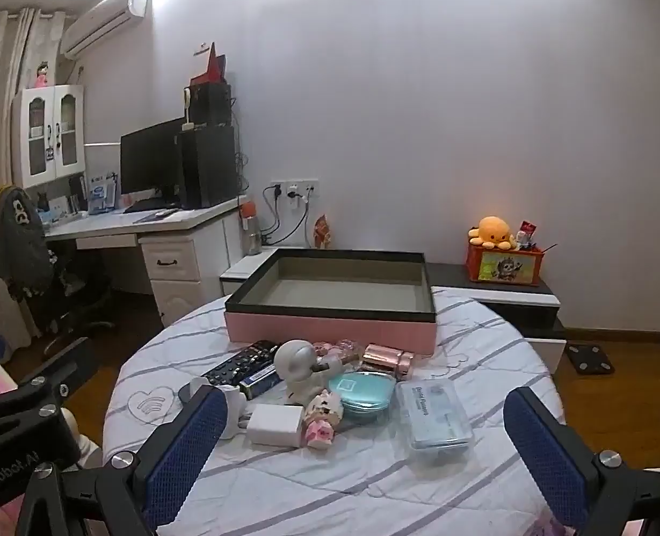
(1) Measure how far the spot at x=324, y=217 and the spot at x=572, y=111 are from each other.
(A) 0.82 metres
(B) 1.35 metres
Solution: (B)
(2) Is it the case that the spot at x=389, y=117 lies farther from the camera than the spot at x=89, y=322?
(A) No
(B) Yes
Solution: (A)
(3) what's the real distance the spot at x=430, y=362 to the spot at x=349, y=217
(A) 0.74 metres
(B) 1.28 metres
Solution: (B)
(4) So how far is the spot at x=89, y=322 from the spot at x=140, y=180?
(A) 0.28 metres
(B) 0.97 metres
(C) 0.52 metres
Solution: (B)
(5) The spot at x=349, y=217 is how far from the camera?
(A) 0.91 metres
(B) 2.83 metres
(C) 1.61 metres
(D) 4.99 metres
Solution: (C)
(6) Depth check: which is nearer the camera, the spot at x=324, y=217 or the spot at x=430, y=362?
(A) the spot at x=430, y=362
(B) the spot at x=324, y=217
Solution: (A)
(7) Which is nearer to the camera, would you say: the spot at x=572, y=111 or the spot at x=140, y=180?
(A) the spot at x=572, y=111
(B) the spot at x=140, y=180
Solution: (A)
